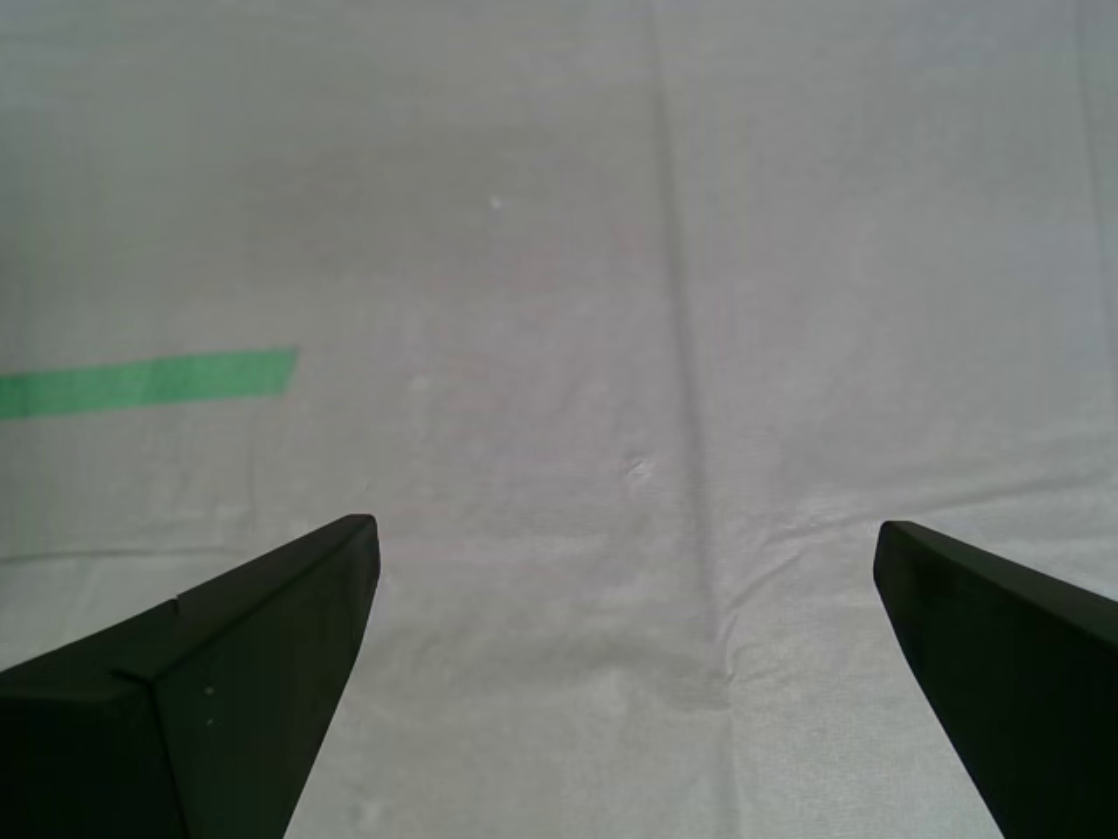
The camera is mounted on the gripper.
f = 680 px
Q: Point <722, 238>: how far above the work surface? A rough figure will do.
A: Its height is 0 centimeters.
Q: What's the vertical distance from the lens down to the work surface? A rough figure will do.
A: The camera is at 28 centimeters.
